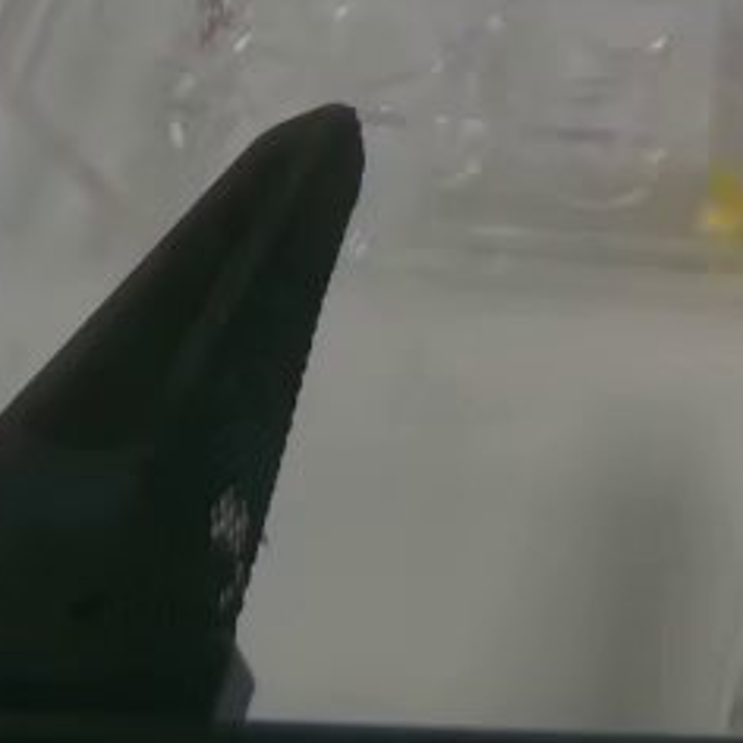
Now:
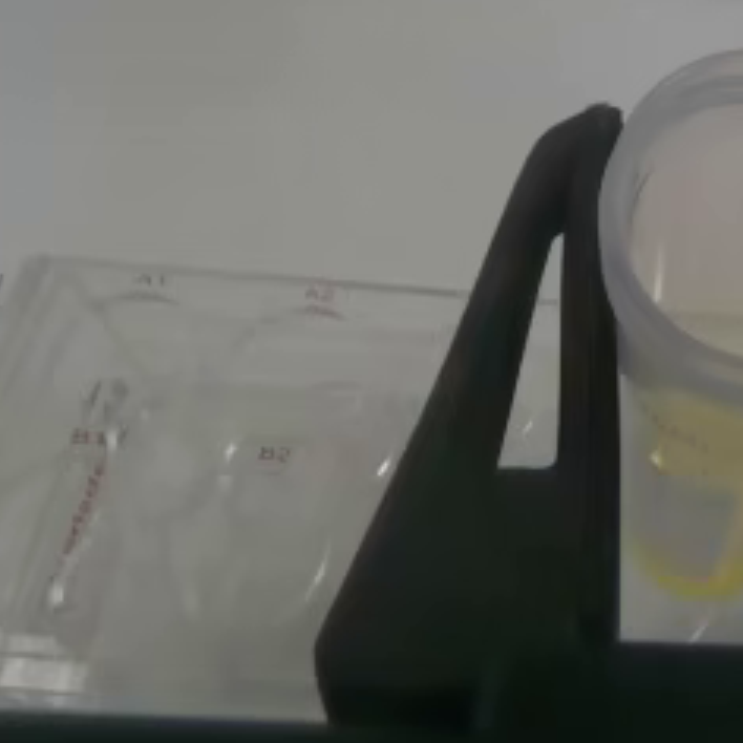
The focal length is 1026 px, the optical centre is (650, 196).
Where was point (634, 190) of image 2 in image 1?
moved
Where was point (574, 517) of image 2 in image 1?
on the gripper
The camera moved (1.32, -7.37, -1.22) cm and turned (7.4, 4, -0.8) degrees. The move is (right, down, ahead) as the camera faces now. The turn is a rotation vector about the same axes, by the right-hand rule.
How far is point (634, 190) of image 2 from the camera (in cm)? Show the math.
Same point in image 1: it moved, so can't triangulate
Depth by eye: about 9.9 cm
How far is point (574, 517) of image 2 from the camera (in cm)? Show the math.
Same point in image 1: it moves with the camera, so can't triangulate
Depth by eye: about 7.4 cm
